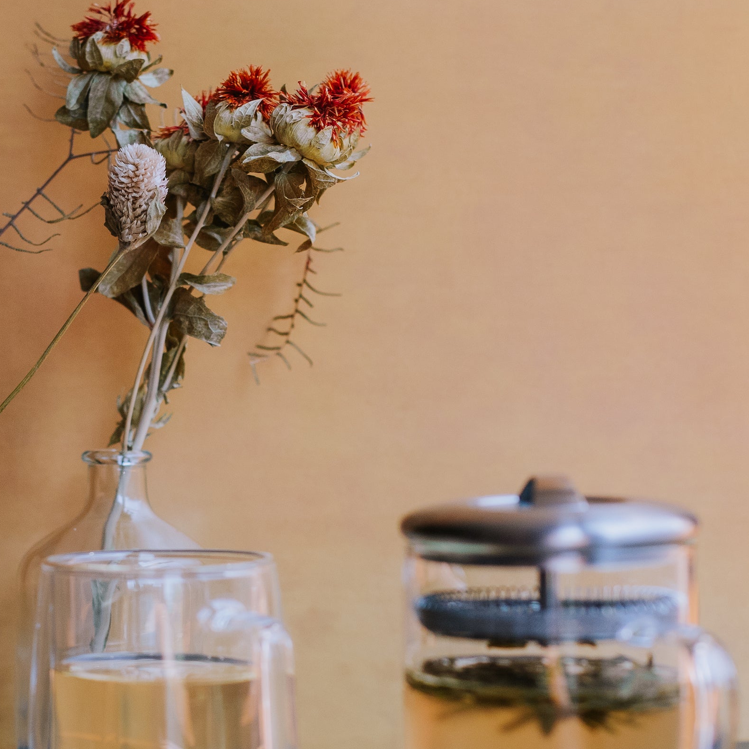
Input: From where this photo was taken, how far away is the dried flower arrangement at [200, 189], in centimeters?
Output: Close to 97.5 centimeters.
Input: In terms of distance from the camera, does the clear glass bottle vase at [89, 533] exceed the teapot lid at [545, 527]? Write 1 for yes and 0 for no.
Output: 1
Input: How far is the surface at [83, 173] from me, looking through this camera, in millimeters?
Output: It's about 1047 millimeters away.
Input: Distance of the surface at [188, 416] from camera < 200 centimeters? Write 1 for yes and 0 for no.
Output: 1
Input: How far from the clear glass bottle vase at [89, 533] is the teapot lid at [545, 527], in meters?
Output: Just about 0.335 meters.
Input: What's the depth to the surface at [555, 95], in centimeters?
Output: Maybe 104.3 centimeters.
